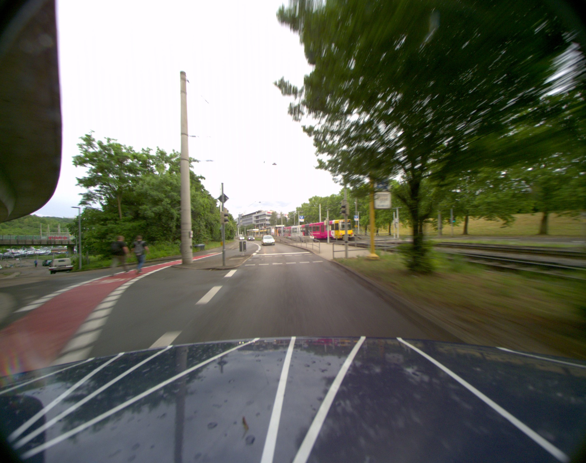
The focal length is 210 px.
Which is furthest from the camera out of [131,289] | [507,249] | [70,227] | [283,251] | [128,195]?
[70,227]

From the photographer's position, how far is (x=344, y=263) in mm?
9619

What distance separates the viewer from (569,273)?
21.2ft

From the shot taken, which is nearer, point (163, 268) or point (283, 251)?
point (163, 268)

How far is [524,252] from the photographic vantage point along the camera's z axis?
12.2 meters

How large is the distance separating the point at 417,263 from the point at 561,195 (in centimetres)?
2696

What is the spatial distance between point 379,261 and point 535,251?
1005cm

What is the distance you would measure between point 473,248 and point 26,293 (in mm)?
24120

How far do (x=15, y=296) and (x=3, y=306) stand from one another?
75.3 inches

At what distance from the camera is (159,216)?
2109cm

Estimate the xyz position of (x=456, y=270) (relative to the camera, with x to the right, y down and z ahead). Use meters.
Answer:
(4.82, 1.08, 6.12)

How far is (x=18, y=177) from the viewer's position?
76.4 ft

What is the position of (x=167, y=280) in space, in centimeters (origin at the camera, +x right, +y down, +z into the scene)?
(-513, 188, 830)

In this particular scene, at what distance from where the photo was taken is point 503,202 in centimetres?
2408

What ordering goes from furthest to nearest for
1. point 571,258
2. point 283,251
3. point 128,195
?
point 128,195 > point 283,251 > point 571,258

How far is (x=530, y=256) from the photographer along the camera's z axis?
10.5 m

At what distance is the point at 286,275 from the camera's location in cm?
811

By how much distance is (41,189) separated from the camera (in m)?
30.0

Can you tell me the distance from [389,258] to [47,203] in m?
64.8

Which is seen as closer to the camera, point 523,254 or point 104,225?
point 523,254

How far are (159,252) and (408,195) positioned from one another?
20177 millimetres

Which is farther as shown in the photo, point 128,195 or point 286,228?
point 286,228

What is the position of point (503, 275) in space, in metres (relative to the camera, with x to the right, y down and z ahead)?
(7.11, 1.40, 7.00)
